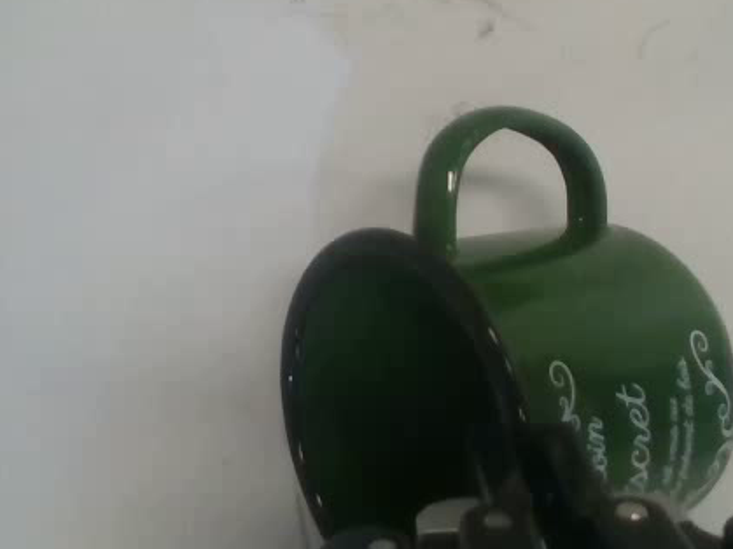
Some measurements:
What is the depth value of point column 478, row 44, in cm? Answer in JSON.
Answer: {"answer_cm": 30.2}
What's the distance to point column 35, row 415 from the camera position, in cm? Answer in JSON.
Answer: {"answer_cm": 36.0}
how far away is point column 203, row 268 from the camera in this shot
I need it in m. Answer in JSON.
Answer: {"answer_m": 0.335}
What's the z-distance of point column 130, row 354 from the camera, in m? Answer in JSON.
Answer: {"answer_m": 0.346}
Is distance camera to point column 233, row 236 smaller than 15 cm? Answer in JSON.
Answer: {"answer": false}
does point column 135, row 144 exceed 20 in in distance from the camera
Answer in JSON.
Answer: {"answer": false}
